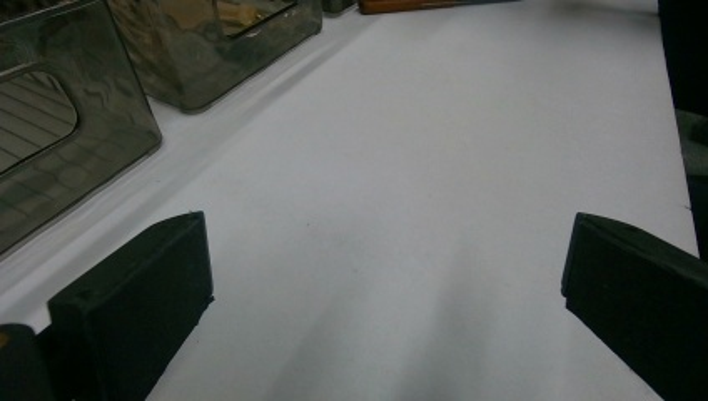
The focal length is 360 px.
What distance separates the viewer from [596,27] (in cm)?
33.9

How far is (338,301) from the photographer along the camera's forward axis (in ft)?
0.470

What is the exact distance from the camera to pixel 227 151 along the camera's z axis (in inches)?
7.84

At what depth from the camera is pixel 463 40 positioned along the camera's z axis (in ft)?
1.004

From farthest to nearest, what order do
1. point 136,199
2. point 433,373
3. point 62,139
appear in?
point 136,199 → point 62,139 → point 433,373

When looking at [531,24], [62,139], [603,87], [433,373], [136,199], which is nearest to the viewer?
[433,373]

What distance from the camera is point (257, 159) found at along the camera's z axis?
0.196m

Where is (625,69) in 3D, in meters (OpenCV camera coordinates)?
(0.217, -0.105, 0.287)

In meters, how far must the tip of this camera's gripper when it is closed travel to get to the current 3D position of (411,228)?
0.059

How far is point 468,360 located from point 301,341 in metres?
0.061

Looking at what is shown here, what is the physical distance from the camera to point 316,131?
0.703 ft

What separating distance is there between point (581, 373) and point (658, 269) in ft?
0.285

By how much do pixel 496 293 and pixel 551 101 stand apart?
166mm

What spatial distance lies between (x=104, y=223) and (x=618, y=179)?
0.864 ft

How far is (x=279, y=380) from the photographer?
123 mm

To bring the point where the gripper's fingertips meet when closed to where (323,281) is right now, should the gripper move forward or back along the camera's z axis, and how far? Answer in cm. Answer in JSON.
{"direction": "forward", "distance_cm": 3.5}

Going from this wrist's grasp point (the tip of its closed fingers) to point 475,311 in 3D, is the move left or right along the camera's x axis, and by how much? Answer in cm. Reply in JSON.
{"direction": "right", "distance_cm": 3.8}

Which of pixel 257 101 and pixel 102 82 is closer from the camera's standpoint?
pixel 102 82

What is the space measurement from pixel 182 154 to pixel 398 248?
0.413 feet

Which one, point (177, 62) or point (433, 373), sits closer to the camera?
point (433, 373)

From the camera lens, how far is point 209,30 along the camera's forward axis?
0.199 meters

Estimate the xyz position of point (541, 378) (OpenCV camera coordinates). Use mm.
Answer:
(66, 63, 127)

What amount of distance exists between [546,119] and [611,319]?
0.192 metres

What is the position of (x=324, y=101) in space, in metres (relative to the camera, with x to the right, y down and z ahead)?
(-0.019, -0.065, 0.236)

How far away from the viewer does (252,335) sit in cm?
13.3

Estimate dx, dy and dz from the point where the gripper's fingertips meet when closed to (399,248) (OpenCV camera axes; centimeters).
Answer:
(1.1, 1.4, 4.8)

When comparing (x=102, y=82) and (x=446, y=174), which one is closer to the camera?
(x=102, y=82)
